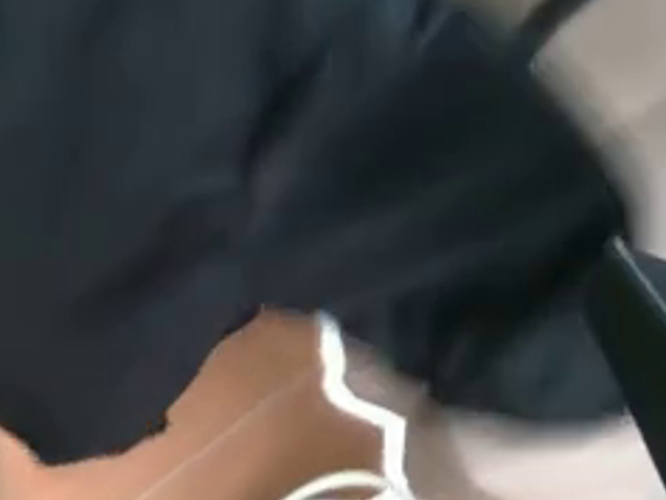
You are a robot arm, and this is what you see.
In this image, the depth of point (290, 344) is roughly 1.384 m.
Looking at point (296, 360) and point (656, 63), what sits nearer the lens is point (656, 63).
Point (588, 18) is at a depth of 0.834 m.
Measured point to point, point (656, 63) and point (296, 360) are 0.716 m apart.
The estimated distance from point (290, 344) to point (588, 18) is 0.707 m.
